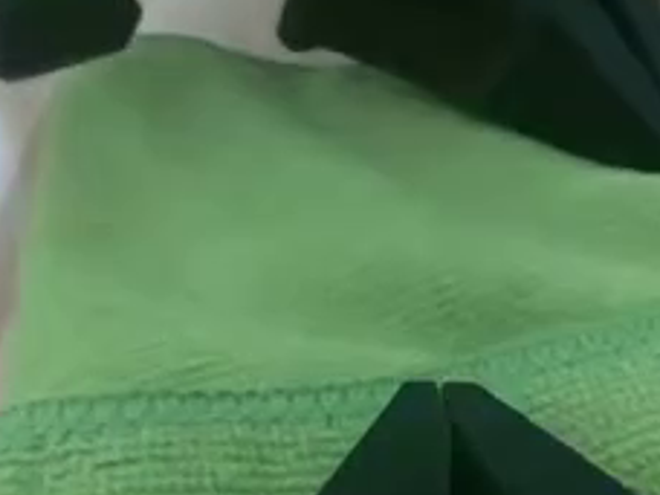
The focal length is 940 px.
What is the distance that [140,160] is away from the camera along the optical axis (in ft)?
0.590

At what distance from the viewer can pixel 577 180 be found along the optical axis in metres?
0.163

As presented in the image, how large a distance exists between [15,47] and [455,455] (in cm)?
11.3

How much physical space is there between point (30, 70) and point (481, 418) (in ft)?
0.366

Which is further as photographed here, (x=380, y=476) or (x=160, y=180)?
(x=160, y=180)

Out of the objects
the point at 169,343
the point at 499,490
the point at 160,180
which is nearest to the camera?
the point at 499,490

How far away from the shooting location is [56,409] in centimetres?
12.5

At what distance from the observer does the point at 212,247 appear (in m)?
0.158

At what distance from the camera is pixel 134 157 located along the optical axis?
180 millimetres

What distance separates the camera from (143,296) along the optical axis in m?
0.148

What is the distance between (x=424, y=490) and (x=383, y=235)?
8.0 cm

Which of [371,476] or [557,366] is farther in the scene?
[557,366]

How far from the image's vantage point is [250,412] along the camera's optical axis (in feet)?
0.402

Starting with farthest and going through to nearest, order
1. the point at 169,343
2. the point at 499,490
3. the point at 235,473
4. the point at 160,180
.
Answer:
the point at 160,180
the point at 169,343
the point at 235,473
the point at 499,490

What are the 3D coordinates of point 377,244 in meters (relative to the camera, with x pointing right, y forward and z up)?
(0.008, 0.152, 0.000)

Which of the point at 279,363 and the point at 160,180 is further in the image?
the point at 160,180

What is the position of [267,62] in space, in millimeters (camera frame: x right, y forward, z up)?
(-14, 212, 41)

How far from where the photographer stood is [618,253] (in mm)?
148

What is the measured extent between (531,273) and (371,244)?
1.02 inches

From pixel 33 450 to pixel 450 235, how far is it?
0.071m

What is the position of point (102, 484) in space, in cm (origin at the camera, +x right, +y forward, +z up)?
(-2.8, 11.6, -2.9)

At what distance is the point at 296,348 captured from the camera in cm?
13.4

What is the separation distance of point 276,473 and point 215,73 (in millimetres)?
109
